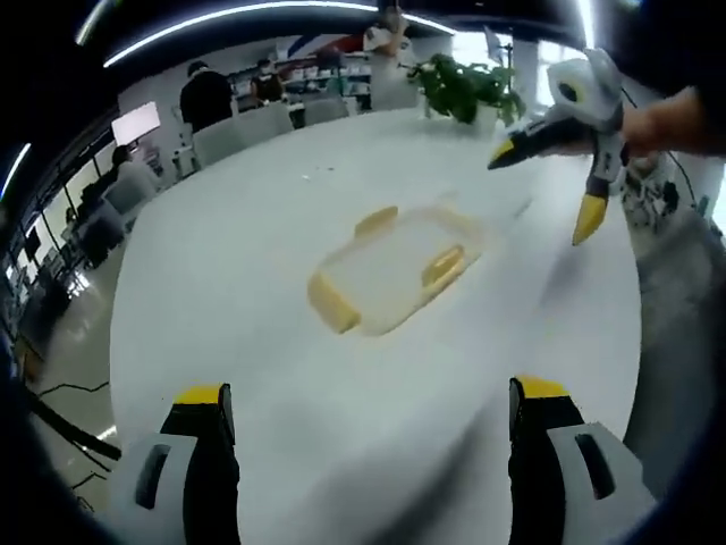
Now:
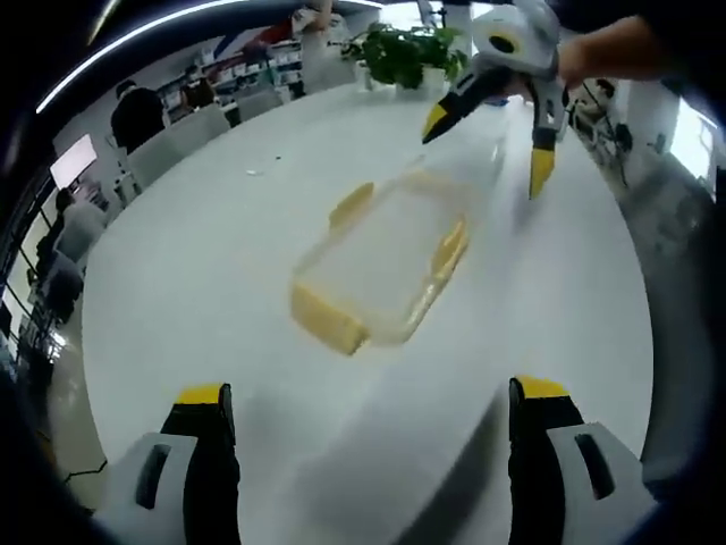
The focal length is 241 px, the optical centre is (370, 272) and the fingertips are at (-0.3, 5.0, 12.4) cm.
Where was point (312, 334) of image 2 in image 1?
[318, 314]
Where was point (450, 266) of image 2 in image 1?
[440, 285]
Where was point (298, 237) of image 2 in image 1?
[330, 240]
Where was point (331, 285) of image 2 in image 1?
[344, 281]
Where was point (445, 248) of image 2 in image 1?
[436, 268]
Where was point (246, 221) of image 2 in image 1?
[291, 218]
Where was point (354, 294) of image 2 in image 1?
[359, 291]
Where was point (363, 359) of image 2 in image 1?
[350, 339]
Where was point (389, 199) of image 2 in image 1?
[411, 222]
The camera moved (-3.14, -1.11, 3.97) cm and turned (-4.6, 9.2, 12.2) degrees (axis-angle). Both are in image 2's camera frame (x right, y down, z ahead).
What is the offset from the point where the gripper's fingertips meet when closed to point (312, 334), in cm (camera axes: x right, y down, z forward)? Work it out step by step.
Match in image 1: (318, 314)
Lens distortion: small
With the camera's turn undone = (318, 314) rotated by (4.6, -9.2, -12.2) degrees = (285, 310)
Parallax in x = 285 - 312 = -27 px
Pixels from centre = 285 - 370 = -85 px
Depth = (focal length * move right - pixels from centre * move ahead) / parallax = (241 * (-3.14) - (-85) * 3.97) / (-27) = (-756.74 - (-337.45)) / (-27) = -419.29 / (-27) = 15.5 cm
Right of the camera: about -3.9 cm
Down from the camera: about 4.2 cm
Offset = (right, down, depth) - fingertips = (-3.9, 4.2, 15.5) - (-0.3, 5.0, 12.4) = (-3.6, -0.8, 3.1) cm
Between the fingers? no
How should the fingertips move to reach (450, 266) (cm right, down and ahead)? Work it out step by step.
Match in image 1: (440, 285)
Lens distortion: small
With the camera's turn undone = (440, 285) rotated by (4.6, -9.2, -12.2) degrees = (399, 255)
Parallax in x = 399 - 450 = -51 px
Pixels from centre = 399 - 370 = 29 px
Depth = (focal length * move right - pixels from centre * move ahead) / parallax = (241 * (-3.14) - 29 * 3.97) / (-51) = (-756.74 - 115.13) / (-51) = -871.87 / (-51) = 17.1 cm
Right of the camera: about 5.9 cm
Down from the camera: about -0.5 cm
Offset = (right, down, depth) - fingertips = (5.9, -0.5, 17.1) - (-0.3, 5.0, 12.4) = (6.2, -5.5, 4.7) cm
Between the fingers? no
